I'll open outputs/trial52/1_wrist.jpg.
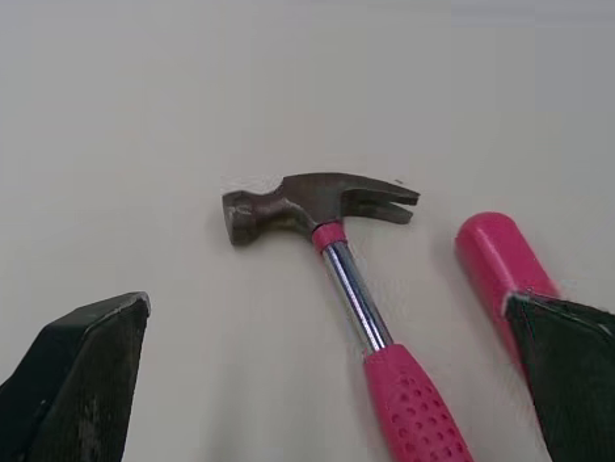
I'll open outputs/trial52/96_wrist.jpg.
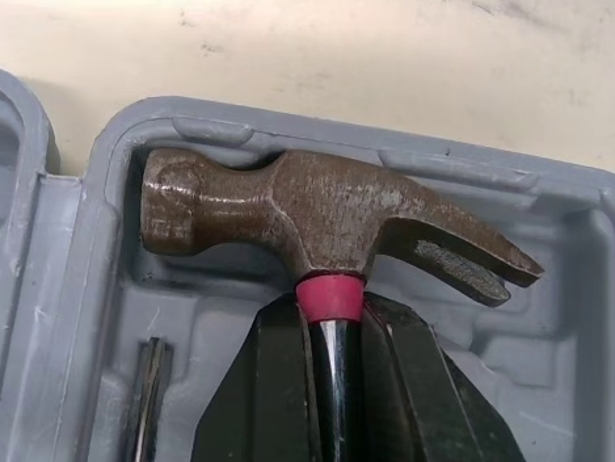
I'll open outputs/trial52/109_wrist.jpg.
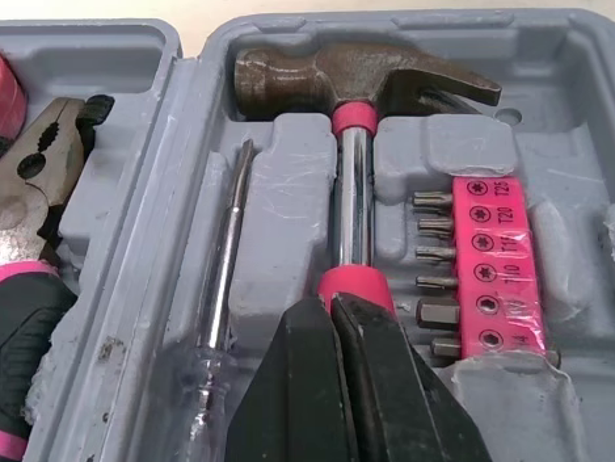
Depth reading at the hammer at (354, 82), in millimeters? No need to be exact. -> 147 millimeters
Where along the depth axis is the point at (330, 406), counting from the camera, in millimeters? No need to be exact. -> 63 millimeters
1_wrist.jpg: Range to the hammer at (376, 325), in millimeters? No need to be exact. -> 175 millimeters
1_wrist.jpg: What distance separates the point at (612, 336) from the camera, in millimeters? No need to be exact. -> 73 millimeters
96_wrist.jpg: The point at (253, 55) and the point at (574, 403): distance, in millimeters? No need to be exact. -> 113 millimeters
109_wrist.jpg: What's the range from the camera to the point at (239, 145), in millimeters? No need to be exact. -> 141 millimeters
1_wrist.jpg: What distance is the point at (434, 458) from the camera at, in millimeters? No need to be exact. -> 143 millimeters
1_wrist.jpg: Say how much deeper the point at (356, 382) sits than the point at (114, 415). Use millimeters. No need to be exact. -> 102 millimeters
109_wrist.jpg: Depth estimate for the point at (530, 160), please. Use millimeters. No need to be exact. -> 138 millimeters
